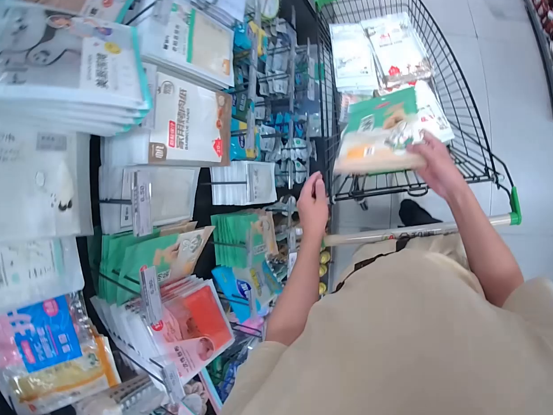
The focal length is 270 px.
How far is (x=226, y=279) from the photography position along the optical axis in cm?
84.7

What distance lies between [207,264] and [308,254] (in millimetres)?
388

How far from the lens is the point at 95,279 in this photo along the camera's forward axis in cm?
59.2

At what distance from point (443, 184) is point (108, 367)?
805 millimetres

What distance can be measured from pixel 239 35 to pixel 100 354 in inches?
37.96

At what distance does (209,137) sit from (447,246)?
0.583m

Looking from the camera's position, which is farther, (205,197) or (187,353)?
(205,197)

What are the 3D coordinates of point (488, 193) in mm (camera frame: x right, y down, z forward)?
(1153, -84, 1167)

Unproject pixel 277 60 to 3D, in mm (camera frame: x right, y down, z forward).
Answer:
(-4, -617, 1037)

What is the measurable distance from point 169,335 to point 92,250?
11.44 inches

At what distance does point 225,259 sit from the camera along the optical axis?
808 mm

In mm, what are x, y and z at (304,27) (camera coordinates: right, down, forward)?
(116, -868, 1111)

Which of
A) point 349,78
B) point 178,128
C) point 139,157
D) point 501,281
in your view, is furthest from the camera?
point 349,78

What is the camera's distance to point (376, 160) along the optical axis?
48.5 cm

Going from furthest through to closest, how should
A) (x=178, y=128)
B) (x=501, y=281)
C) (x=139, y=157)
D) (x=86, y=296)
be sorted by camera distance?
(x=86, y=296), (x=178, y=128), (x=139, y=157), (x=501, y=281)

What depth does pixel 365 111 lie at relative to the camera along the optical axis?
0.616 metres

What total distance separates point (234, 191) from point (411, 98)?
0.545 metres

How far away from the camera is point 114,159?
0.480 meters

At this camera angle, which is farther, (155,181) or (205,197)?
(205,197)

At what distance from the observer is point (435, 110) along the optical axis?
793mm

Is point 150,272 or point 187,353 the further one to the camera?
point 187,353

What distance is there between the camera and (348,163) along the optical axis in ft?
1.668

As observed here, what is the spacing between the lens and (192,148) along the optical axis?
0.575 metres
